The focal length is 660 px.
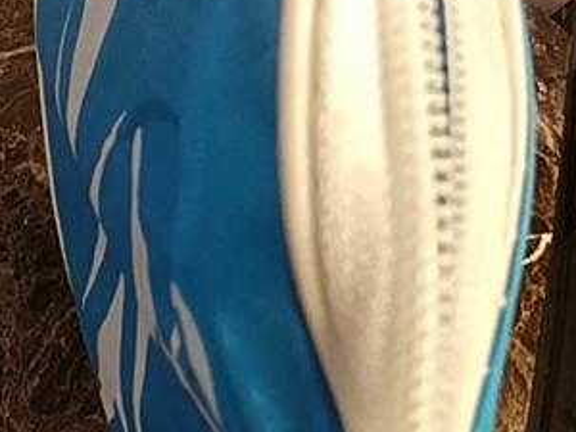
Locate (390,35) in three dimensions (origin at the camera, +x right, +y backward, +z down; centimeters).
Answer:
(1.0, -6.3, -1.8)

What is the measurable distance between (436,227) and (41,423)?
0.670ft

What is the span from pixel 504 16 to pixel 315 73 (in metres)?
0.022

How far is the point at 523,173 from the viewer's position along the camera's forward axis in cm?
6.8

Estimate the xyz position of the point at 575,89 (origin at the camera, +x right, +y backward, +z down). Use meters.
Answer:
(0.244, -0.526, -0.114)

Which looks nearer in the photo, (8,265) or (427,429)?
(427,429)

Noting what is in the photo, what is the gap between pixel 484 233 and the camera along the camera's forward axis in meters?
0.065

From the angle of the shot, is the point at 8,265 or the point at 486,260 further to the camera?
the point at 8,265

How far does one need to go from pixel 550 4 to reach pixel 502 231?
661 millimetres

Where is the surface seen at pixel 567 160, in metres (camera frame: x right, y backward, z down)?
(0.209, -0.467, -0.045)

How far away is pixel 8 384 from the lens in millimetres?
223

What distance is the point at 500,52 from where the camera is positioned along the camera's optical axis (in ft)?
0.219

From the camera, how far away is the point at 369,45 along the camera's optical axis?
63 millimetres

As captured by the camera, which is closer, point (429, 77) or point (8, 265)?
point (429, 77)

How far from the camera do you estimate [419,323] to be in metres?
0.063

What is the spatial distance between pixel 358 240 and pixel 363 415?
18 mm

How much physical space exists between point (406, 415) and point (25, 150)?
0.805ft

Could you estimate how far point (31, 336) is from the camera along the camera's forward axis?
0.235 metres

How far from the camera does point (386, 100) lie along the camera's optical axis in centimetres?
6.4

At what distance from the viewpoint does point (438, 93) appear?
6.4cm

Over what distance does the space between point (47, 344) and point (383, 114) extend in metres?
0.209
